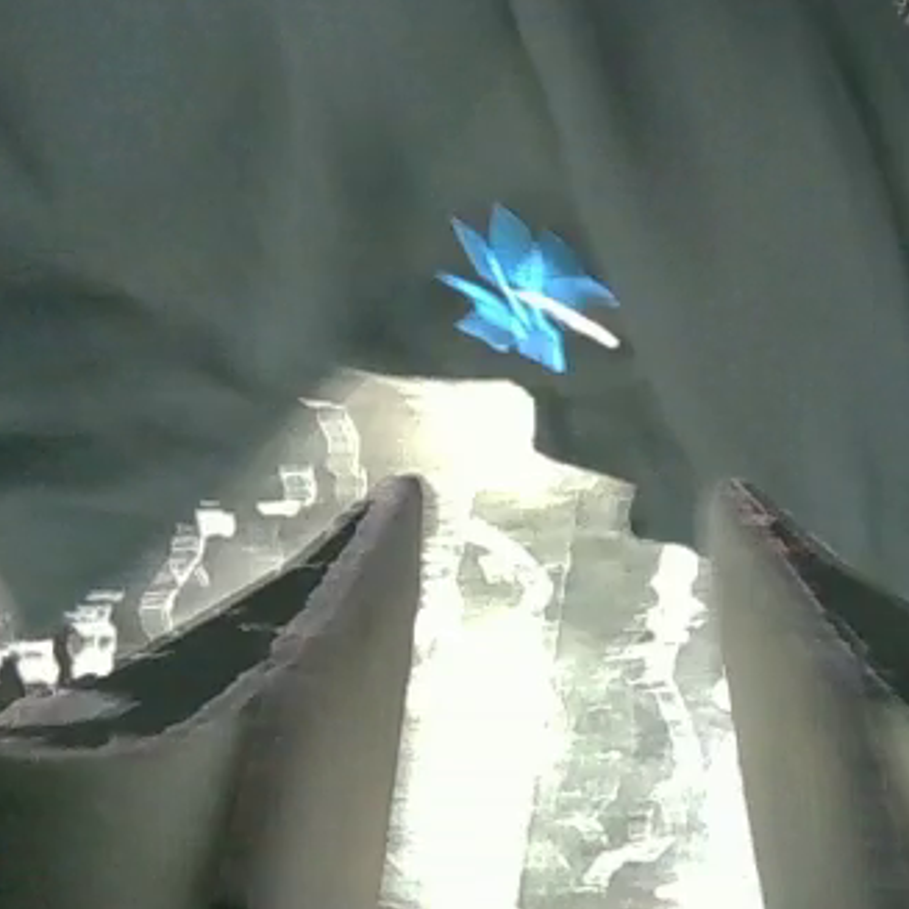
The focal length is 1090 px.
Which direction, left or right, aligns the end effector with the cloth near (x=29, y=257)?
Left
What forward distance along the approach axis separates the fingertips from the cloth?
Approximately 18.5 centimeters
